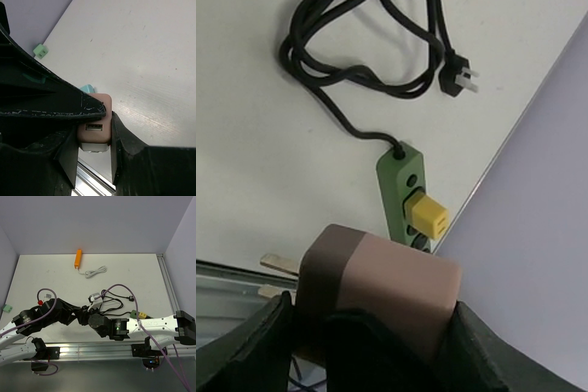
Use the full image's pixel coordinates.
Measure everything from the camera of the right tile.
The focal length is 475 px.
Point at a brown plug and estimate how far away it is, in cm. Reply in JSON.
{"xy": [381, 290], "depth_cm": 13.2}
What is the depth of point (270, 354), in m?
0.110
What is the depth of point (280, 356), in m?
0.120
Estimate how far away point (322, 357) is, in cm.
14.7
